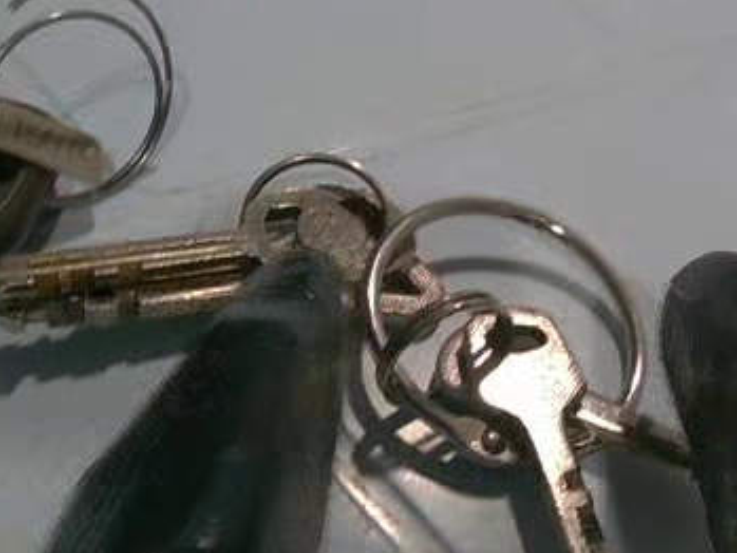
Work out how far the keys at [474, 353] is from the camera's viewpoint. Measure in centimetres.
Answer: Somewhere near 10.4 centimetres.
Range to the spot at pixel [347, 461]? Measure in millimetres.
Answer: I'd say 102 millimetres.
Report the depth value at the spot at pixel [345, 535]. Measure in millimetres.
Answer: Estimated at 96 millimetres.
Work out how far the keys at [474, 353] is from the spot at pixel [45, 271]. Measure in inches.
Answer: Somewhere around 2.0 inches.
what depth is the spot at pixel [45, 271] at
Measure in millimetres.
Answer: It's 101 millimetres away.
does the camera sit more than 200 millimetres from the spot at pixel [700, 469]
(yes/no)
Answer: no
